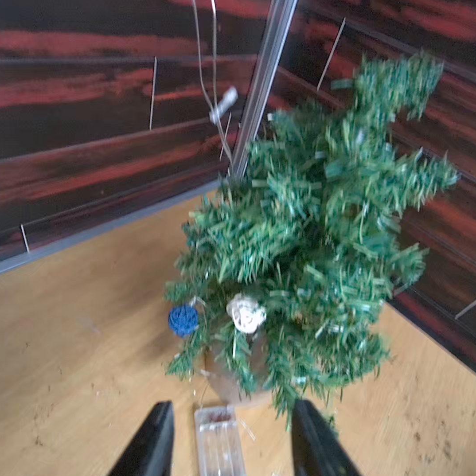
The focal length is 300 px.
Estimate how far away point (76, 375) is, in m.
0.38
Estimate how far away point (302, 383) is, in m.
0.26
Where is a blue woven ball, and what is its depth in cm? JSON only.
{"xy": [183, 318], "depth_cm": 29.9}
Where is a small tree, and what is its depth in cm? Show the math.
Position in the image: (293, 240)
Endpoints: (221, 186), (423, 261)
Size in pixels = √((423 − 221)² + (261 − 186)²) = 215 px
Actual size ≈ 15.7 cm
Depth = focal length × actual size ÷ size in pixels = 300 × 15.7 ÷ 215 = 21.9 cm
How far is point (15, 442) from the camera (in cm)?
31.9
